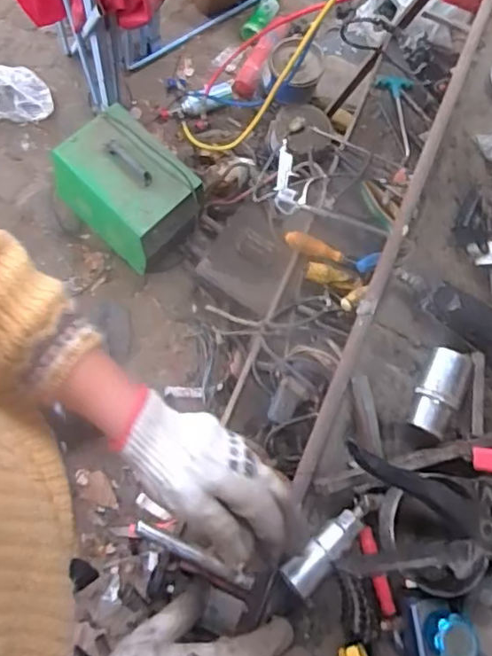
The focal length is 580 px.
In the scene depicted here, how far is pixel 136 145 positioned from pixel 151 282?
1.312 ft

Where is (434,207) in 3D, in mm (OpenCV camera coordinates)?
(200, -136, 649)

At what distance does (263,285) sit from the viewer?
4.825 ft

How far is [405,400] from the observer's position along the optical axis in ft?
2.04

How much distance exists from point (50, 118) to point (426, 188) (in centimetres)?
126.7

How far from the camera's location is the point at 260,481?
481 millimetres

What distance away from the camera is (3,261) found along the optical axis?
1.432ft

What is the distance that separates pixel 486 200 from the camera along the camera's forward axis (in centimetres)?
65.0

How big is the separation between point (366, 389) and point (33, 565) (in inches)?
13.06

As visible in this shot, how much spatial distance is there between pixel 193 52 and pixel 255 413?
3.880 ft

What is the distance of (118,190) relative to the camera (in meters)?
1.29

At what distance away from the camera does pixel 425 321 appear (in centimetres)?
62.1

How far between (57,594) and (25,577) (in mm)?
45

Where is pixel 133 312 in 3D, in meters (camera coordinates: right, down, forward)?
(-0.310, -0.051, 1.566)

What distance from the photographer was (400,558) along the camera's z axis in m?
0.54

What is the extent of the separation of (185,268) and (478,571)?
3.684 feet

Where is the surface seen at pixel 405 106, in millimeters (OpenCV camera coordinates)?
(327, -464, 1194)

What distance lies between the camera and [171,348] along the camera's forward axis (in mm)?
1536
